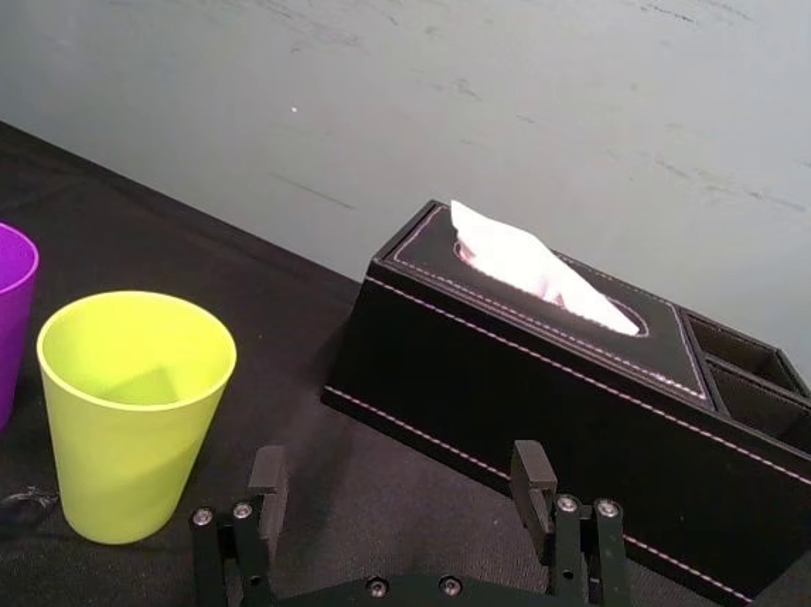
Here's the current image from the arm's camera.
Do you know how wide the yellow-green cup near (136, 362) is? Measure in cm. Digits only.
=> 5.5
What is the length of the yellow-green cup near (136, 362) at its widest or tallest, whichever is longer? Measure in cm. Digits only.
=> 9.2
